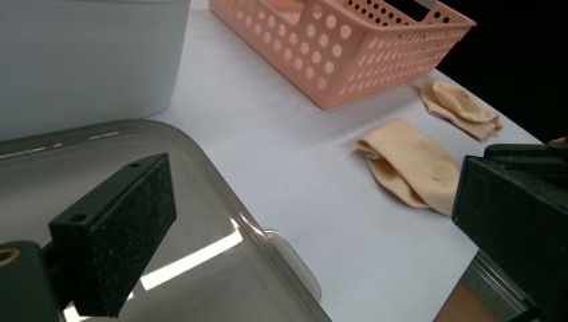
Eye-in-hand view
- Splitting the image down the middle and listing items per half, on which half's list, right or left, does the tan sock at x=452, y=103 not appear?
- left
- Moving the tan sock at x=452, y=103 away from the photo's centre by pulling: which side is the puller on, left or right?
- right
